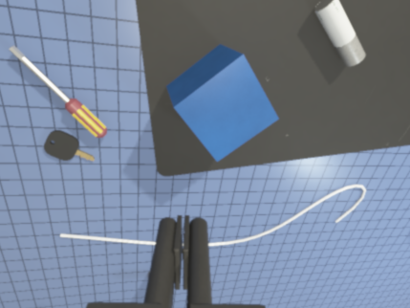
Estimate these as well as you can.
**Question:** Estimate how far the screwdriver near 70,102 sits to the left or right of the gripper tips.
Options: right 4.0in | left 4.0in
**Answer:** left 4.0in

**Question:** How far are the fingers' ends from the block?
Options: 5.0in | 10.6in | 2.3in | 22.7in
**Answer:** 5.0in

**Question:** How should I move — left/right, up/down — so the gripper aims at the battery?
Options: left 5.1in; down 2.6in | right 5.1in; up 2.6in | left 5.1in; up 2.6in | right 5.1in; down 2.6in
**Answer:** right 5.1in; up 2.6in

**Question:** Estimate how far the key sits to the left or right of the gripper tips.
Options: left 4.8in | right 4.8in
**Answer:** left 4.8in

